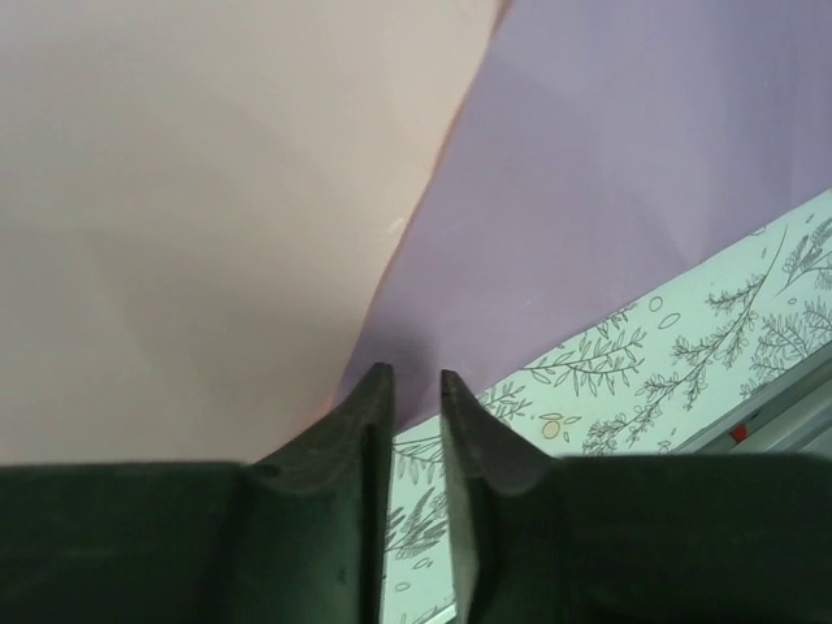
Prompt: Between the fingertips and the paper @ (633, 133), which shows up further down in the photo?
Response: The fingertips

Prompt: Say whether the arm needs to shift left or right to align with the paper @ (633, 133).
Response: Right

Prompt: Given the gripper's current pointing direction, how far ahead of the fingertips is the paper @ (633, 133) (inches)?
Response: 3 inches

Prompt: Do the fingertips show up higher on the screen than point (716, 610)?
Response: Yes

